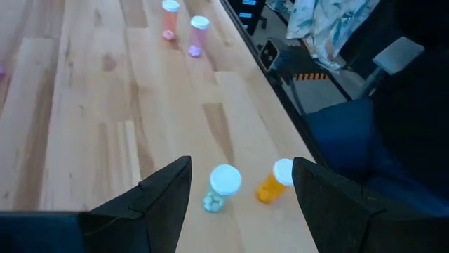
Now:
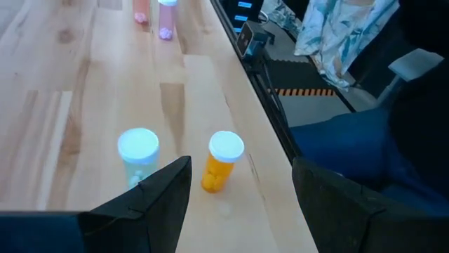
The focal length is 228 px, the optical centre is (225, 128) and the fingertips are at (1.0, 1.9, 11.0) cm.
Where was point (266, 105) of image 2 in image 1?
[293, 117]
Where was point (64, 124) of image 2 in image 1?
[136, 153]
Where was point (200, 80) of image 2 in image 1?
[234, 97]
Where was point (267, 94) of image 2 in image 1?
[291, 105]
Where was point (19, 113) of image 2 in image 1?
[98, 146]
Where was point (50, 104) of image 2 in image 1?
[119, 134]
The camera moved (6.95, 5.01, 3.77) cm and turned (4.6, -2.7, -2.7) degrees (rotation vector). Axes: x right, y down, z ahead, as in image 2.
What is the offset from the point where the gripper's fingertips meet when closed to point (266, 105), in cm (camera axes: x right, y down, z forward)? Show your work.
In image 1: (293, 117)
Lens distortion: small
With the camera's turn undone = (293, 117) rotated by (-4.6, 2.7, 2.7) degrees = (305, 139)
Disparity in x = 305 - 266 = 39 px
Pixels from centre = 305 - 225 = 80 px
Depth = (focal length × move right - pixels from centre × move ahead) / disparity = (228 × 6.95 - 80 × 3.77) / 39 = (1584.6 - 301.6) / 39 = 1283 / 39 = 32.9 cm
Right of the camera = (x - centre x) × depth / focal length = (266 - 225) × 32.9 / 228 = 5.9 cm
Down from the camera = (y - centre y) × depth / focal length = (105 - 128) × 32.9 / 228 = -3.3 cm
From the fingertips = (right, down, depth) - fingertips = (5.9, -3.3, 32.9) - (1.0, 1.9, 11.0) = (4.9, -5.2, 21.9) cm
Between the fingers? no
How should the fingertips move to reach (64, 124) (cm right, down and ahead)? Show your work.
In image 1: (136, 153)
Lens distortion: small
With the camera's turn undone = (136, 153) rotated by (-4.6, 2.7, 2.7) degrees = (146, 167)
Disparity in x = 146 - 64 = 82 px
Pixels from centre = 146 - 225 = -79 px
Depth = (focal length × move right - pixels from centre × move ahead) / disparity = (228 × 6.95 - (-79) × 3.77) / 82 = (1584.6 - (-297.83)) / 82 = 1882.43 / 82 = 23.0 cm
Right of the camera ≈ -16.5 cm
Down from the camera ≈ -0.4 cm
From the fingertips = (right, down, depth) - fingertips = (-16.5, -0.4, 23.0) - (1.0, 1.9, 11.0) = (-17.5, -2.3, 12.0) cm
Between the fingers? no
